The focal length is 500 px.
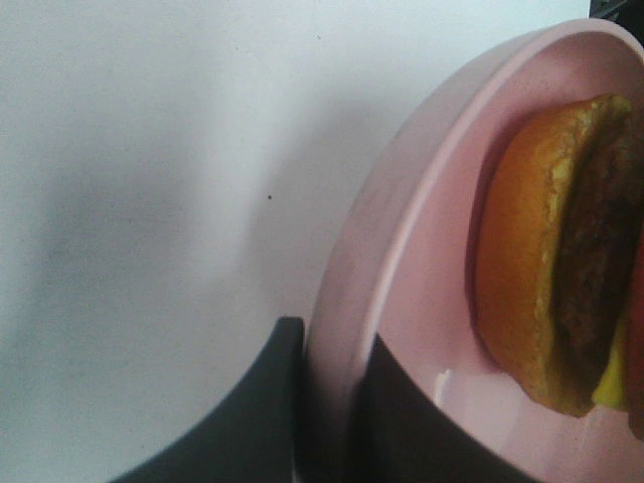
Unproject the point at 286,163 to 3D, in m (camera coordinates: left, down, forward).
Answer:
(0.013, -0.022, 0.189)

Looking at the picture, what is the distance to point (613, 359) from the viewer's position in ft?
0.397

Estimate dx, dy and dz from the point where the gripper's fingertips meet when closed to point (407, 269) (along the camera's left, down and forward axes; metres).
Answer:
(-0.021, -0.020, 0.006)

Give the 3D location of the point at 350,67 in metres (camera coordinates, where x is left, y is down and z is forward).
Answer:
(-0.012, -0.064, 0.209)

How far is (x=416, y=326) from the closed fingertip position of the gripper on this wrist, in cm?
2.7

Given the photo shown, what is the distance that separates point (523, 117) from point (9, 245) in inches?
5.70

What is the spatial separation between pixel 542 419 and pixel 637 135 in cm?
9.6

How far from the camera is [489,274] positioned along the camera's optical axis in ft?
0.454

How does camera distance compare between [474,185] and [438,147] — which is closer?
[438,147]

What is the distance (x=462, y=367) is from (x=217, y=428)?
9.4 centimetres

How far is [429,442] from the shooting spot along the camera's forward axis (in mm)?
71

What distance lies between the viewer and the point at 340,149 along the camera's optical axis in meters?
0.206

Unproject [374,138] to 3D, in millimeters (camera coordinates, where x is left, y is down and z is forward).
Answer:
(-23, -37, 219)

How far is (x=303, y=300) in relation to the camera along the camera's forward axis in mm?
195

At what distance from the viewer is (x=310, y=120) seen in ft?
0.643

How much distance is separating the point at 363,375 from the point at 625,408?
76 millimetres

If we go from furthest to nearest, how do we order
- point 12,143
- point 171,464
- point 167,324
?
point 167,324 > point 12,143 > point 171,464

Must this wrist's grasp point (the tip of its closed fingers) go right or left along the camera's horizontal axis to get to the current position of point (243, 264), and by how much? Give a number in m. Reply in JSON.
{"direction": "left", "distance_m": 0.028}

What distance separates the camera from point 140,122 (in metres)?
0.154

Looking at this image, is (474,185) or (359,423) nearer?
(359,423)

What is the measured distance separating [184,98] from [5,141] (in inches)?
2.07

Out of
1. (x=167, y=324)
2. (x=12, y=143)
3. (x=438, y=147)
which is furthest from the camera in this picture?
(x=167, y=324)

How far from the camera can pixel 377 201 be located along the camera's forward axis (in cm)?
9.2

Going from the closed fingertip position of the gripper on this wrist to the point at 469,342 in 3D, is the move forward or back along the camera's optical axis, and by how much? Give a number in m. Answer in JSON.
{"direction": "forward", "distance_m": 0.027}

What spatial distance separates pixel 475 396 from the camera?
5.97 inches

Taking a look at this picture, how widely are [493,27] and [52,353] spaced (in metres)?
0.260

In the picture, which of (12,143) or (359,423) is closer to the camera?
(359,423)
